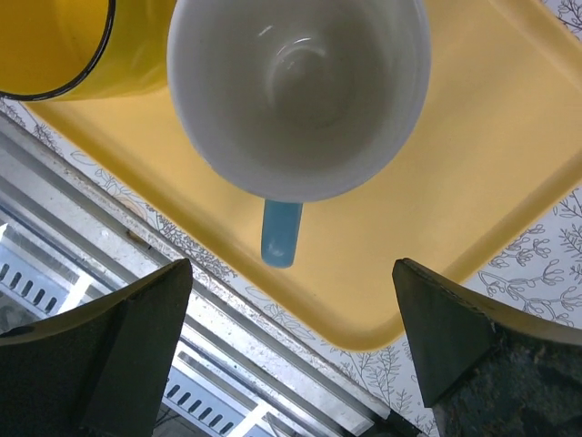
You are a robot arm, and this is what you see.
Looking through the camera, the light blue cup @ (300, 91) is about 0.19 metres away.
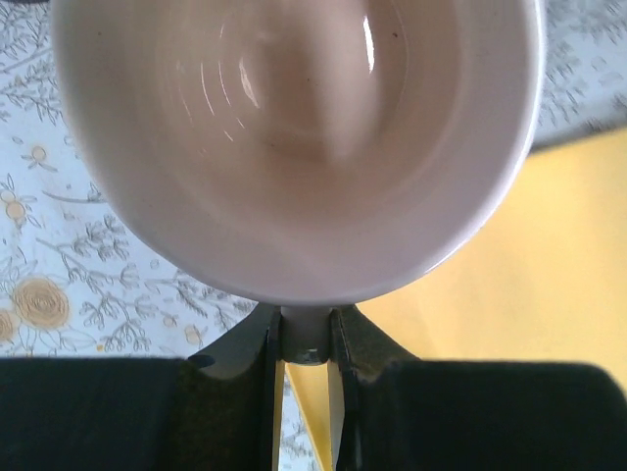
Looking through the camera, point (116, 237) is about 0.25 metres away.
